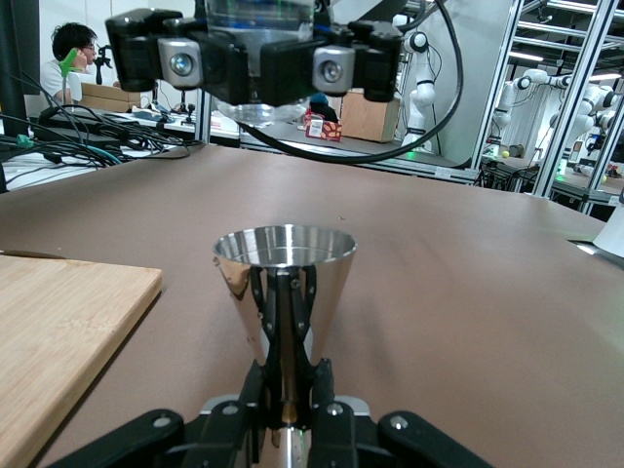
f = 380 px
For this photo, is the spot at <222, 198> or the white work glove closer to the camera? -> not in view
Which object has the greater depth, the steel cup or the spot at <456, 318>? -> the spot at <456, 318>
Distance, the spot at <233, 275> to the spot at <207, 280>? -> about 25.6 centimetres
